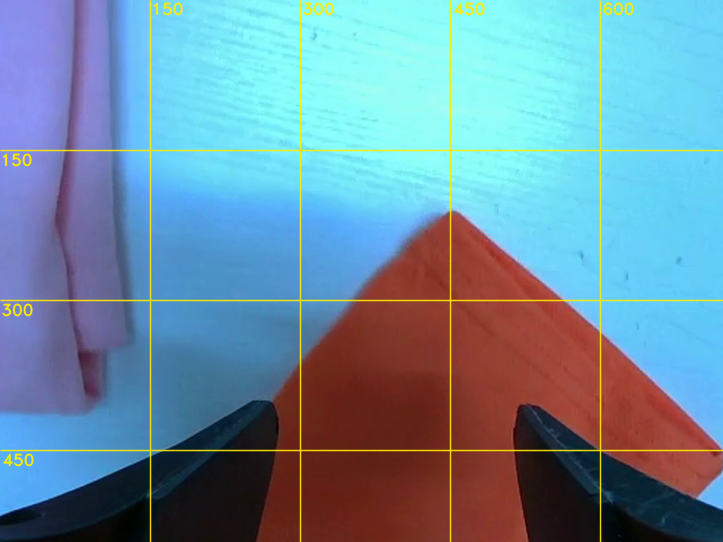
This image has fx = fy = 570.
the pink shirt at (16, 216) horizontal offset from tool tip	left 0.09 metres
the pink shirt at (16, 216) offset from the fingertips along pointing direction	0.03 metres
